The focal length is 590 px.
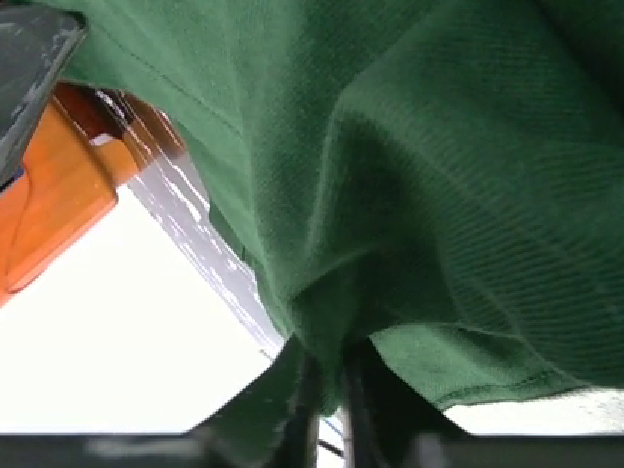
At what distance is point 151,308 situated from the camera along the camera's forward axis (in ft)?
2.33

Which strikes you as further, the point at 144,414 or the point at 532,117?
the point at 144,414

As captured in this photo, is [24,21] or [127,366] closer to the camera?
[24,21]

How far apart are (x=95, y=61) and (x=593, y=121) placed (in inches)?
7.55

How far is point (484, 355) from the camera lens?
12.4 centimetres

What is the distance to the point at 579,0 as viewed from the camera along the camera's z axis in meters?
0.07

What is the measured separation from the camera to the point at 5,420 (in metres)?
0.66

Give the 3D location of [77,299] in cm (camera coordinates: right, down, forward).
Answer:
(-26.0, 7.3, 66.5)

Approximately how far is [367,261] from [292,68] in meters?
0.03

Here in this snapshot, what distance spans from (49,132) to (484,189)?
39.2cm

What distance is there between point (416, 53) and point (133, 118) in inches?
11.89

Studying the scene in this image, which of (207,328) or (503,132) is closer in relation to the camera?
(503,132)

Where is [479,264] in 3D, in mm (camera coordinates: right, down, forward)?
(19, 4, 68)

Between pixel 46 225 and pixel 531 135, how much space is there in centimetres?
41.1

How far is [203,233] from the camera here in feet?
1.46

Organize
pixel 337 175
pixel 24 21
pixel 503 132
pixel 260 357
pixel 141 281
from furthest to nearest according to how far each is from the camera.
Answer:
pixel 260 357 → pixel 141 281 → pixel 24 21 → pixel 337 175 → pixel 503 132

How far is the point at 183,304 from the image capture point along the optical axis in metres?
0.73

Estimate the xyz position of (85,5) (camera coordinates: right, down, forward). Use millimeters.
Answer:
(-69, -70, 184)

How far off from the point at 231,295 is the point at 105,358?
0.22 metres

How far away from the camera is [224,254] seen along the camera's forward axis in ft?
1.44

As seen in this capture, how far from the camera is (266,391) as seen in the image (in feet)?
0.31

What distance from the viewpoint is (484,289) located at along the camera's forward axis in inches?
2.73

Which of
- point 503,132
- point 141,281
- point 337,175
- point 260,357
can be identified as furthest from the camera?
point 260,357
